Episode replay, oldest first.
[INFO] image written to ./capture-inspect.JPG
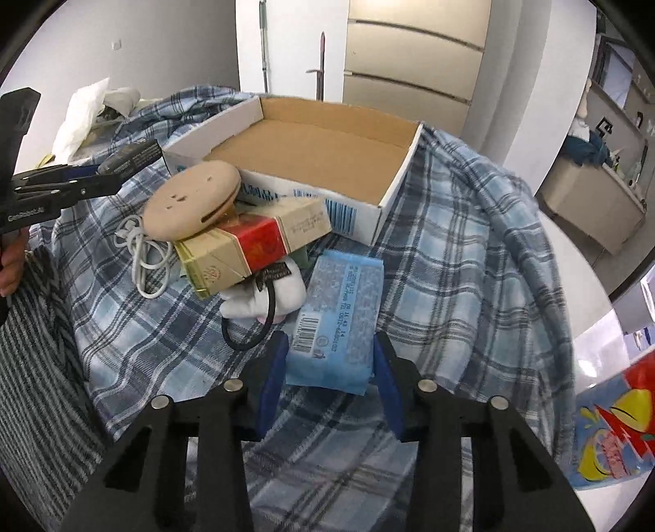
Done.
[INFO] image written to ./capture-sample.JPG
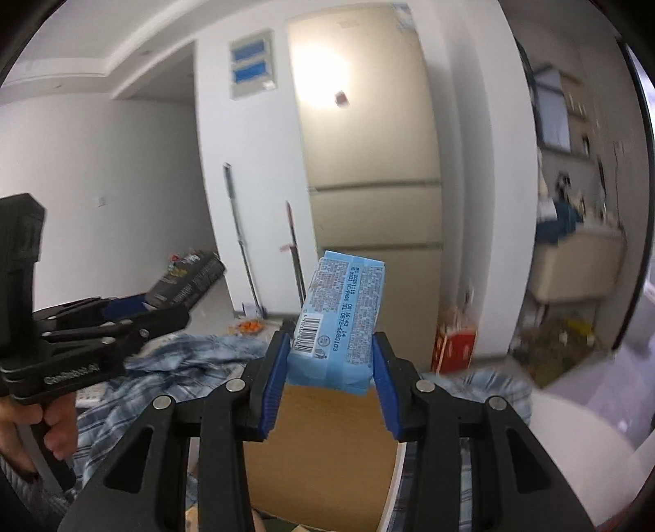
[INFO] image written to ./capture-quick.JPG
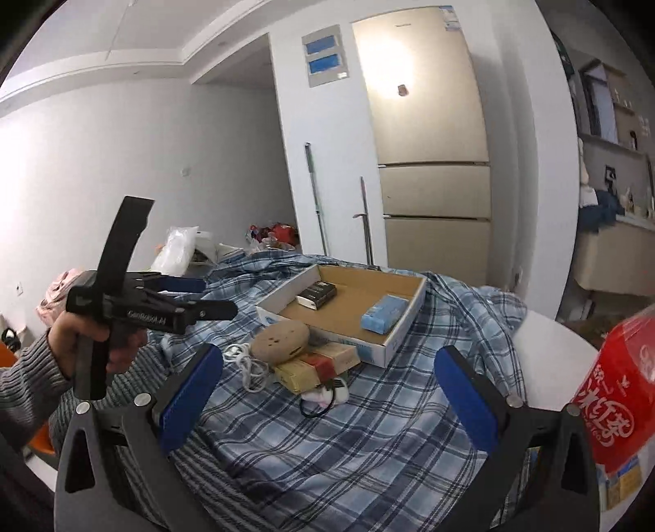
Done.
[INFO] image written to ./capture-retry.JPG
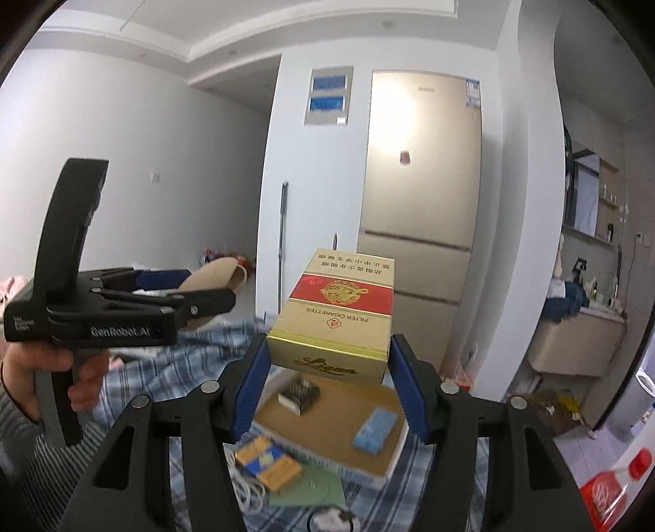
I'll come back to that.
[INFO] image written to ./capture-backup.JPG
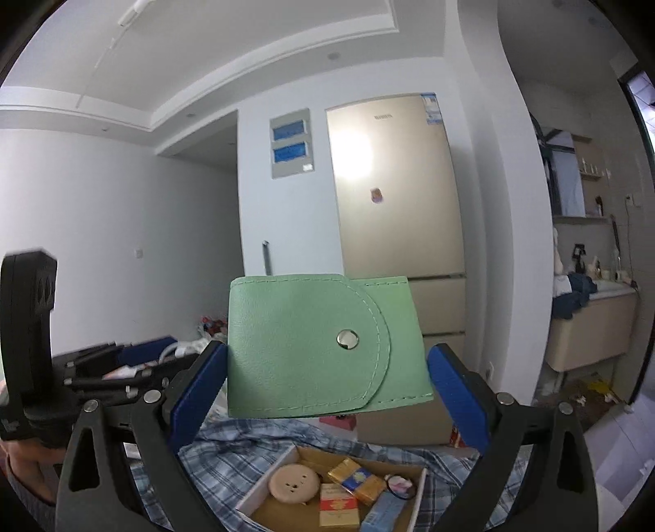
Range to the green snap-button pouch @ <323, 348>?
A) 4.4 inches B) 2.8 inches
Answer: A)
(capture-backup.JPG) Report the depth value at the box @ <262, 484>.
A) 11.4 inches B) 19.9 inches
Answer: A)
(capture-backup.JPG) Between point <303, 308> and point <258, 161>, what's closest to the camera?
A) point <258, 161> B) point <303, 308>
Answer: B)
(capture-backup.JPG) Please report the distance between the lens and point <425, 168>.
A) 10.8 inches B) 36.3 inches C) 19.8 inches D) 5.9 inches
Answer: B)
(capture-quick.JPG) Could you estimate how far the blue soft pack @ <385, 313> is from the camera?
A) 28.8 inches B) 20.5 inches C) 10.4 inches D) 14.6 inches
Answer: D)
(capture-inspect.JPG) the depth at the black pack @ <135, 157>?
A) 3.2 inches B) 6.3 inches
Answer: B)
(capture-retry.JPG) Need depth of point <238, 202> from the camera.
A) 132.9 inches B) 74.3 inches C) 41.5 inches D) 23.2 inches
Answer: A)
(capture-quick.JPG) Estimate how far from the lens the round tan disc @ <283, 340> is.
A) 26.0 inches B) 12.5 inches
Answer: B)
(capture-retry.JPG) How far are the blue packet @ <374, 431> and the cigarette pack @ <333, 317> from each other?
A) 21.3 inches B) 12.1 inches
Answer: B)
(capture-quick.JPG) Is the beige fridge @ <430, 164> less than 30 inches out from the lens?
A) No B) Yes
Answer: A)
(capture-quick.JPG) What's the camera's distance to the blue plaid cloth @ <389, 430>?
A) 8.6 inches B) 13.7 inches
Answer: A)
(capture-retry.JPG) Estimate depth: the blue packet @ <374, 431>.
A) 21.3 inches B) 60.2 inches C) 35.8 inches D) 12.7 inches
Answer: D)
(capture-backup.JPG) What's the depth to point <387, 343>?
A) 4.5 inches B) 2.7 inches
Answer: A)
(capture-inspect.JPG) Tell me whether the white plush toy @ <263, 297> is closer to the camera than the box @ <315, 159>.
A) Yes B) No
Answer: A)
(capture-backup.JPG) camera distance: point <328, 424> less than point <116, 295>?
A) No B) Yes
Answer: B)
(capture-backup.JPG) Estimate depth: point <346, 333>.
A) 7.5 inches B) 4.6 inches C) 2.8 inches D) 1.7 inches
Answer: B)
